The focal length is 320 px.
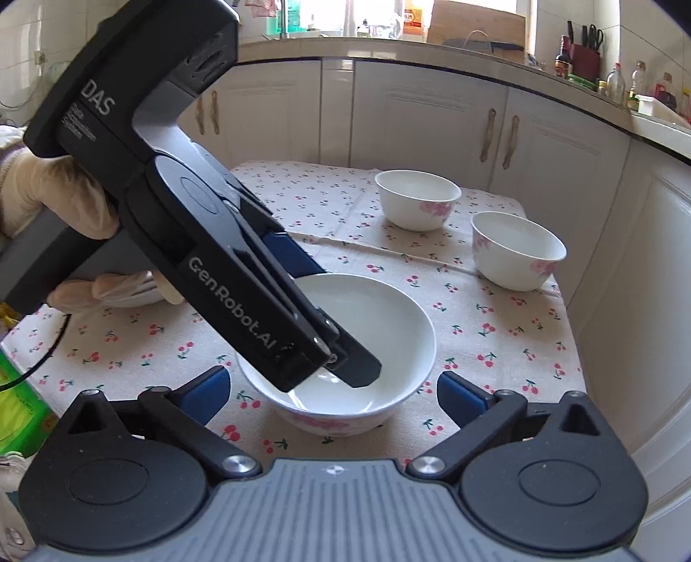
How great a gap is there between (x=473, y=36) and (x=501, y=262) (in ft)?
3.359

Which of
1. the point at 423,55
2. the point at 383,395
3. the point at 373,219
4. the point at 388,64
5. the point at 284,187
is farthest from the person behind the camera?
the point at 388,64

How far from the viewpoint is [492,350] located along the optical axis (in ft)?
0.759

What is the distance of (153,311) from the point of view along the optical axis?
0.260 metres

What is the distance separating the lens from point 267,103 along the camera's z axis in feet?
2.486

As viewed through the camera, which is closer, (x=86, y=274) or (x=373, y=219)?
(x=86, y=274)

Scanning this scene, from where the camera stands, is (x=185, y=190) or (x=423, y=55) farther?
(x=423, y=55)

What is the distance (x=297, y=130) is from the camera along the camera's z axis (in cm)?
78.8

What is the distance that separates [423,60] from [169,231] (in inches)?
28.92

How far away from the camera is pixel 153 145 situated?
0.273 feet

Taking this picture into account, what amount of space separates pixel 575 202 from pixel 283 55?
0.837 metres

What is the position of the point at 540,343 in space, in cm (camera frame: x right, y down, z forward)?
(17.8, 4.0, 23.6)

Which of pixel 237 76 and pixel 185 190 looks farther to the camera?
pixel 237 76

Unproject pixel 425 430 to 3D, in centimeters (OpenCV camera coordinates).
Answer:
(5.6, 8.2, 18.1)

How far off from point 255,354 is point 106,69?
10.5 centimetres

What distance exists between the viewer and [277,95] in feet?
2.411

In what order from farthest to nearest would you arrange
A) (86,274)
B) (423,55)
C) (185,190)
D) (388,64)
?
(388,64), (423,55), (86,274), (185,190)

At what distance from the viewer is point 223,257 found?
0.080 meters

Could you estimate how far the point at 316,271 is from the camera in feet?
0.678

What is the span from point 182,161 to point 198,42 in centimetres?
4.5

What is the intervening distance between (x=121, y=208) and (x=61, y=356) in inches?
9.41

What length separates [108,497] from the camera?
0.038 metres

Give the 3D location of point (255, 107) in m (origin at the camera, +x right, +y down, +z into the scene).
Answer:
(-0.223, -0.530, 0.771)
